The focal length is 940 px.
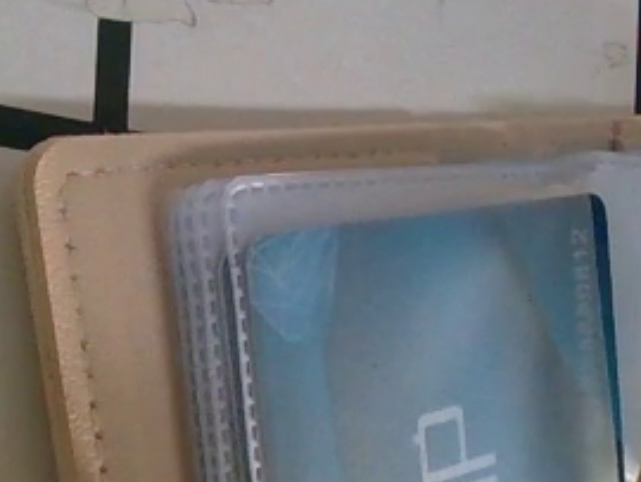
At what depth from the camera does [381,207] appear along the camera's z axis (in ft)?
0.343

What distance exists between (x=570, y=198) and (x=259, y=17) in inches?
1.82

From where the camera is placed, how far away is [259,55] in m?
0.111

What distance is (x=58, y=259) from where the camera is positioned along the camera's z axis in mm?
86

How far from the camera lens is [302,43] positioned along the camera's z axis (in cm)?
11.5

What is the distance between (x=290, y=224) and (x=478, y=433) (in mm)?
35

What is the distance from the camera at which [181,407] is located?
93 mm

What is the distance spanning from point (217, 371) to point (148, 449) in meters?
0.010

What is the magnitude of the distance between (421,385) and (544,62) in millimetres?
64

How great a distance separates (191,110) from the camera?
0.104 meters

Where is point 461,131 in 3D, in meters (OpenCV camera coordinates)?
(0.019, -0.014, 0.129)

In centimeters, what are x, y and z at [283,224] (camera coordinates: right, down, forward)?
(-0.4, -0.2, 9.6)

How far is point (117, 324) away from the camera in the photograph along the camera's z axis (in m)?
0.089

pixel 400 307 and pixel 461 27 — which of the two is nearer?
pixel 400 307

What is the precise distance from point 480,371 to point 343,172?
2.9 cm

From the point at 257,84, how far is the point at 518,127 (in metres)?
0.045

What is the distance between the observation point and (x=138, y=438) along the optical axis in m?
0.090

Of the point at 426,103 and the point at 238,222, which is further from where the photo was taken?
the point at 426,103

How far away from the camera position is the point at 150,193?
3.65 inches

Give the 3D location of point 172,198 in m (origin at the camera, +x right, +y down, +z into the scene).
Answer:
(-0.015, -0.004, 0.094)
